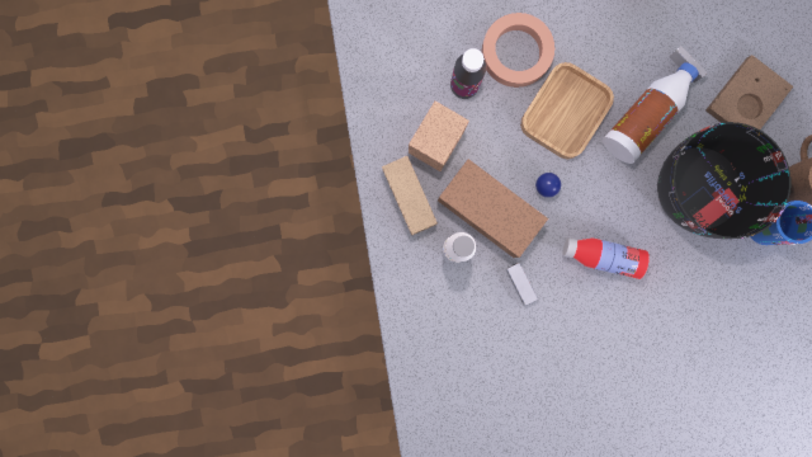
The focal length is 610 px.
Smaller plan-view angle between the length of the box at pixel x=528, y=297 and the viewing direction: 27°
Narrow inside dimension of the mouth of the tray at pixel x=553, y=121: 9.9 centimetres
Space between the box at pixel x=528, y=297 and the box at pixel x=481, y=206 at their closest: 0.9 centimetres
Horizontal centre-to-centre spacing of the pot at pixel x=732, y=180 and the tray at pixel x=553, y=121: 24.9 centimetres
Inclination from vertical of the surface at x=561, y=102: 90°
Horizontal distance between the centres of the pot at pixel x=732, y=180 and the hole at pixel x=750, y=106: 15.2 centimetres
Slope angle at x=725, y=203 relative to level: 0°
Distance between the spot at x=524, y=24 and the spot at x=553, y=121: 16.1 centimetres
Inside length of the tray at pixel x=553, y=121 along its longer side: 12.3 centimetres
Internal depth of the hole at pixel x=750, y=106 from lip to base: 1.1 centimetres
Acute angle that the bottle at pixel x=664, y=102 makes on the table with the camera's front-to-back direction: 41°
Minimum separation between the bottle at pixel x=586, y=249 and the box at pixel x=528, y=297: 6.6 centimetres
